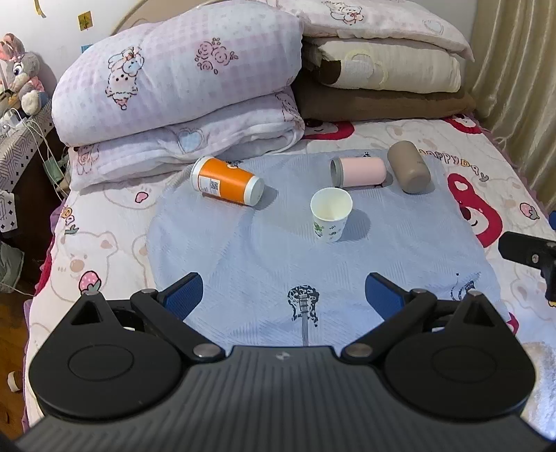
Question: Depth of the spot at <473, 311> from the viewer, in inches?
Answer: 2.9 inches.

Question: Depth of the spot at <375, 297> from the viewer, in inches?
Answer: 5.0 inches.

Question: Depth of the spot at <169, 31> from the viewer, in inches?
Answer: 16.8 inches.

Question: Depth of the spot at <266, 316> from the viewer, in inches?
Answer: 14.9 inches.

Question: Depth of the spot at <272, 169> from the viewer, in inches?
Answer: 22.8 inches.

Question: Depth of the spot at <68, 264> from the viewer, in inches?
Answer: 17.6 inches.

